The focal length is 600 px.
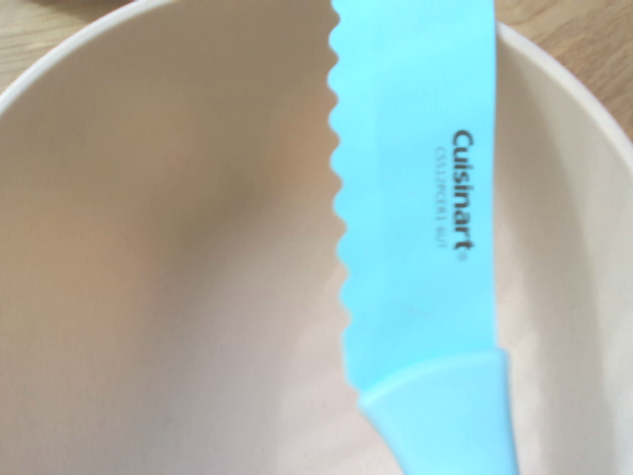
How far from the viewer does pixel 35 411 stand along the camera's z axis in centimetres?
17.9

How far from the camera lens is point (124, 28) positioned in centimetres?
16.5

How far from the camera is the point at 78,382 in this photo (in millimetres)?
193

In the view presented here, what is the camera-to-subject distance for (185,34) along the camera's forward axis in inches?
6.87

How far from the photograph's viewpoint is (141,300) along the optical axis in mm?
214

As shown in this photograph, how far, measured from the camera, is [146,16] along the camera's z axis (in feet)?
0.545

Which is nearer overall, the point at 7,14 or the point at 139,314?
the point at 139,314

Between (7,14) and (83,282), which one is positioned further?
(7,14)

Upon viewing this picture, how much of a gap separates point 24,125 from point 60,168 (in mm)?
19

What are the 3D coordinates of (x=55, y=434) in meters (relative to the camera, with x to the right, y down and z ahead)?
(-0.079, 0.061, 0.183)

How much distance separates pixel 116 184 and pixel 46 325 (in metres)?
0.049

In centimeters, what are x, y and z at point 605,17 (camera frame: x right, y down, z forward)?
(13.3, -9.9, 28.0)

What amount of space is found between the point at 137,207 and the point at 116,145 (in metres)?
0.025

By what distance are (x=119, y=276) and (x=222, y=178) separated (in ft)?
0.162

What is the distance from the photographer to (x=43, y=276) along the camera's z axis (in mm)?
183

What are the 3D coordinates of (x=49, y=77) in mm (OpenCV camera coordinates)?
(-72, -42, 163)

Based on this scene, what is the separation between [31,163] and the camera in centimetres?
17.1

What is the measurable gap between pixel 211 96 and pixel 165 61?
0.78 inches

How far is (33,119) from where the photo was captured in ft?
0.543

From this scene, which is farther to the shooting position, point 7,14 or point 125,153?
point 7,14

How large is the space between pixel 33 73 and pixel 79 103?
0.016m
